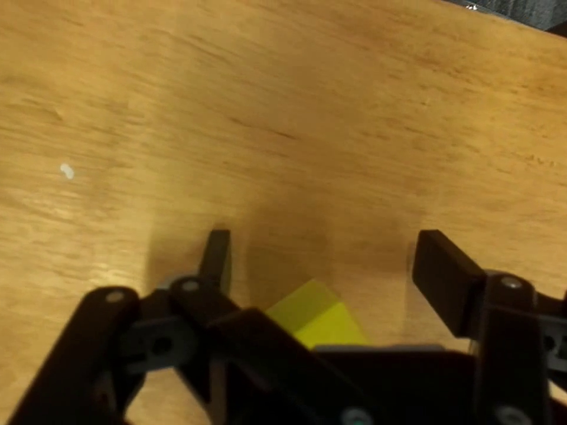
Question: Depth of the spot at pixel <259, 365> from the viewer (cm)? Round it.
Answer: 8 cm

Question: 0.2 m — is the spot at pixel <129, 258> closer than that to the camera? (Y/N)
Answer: Y

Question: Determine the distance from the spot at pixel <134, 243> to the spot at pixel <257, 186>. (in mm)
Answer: 50 mm

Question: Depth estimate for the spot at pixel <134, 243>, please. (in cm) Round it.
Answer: 16 cm

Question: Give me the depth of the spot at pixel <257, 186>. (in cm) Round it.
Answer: 16 cm

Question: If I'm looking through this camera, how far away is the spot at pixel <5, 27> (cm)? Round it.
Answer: 15 cm

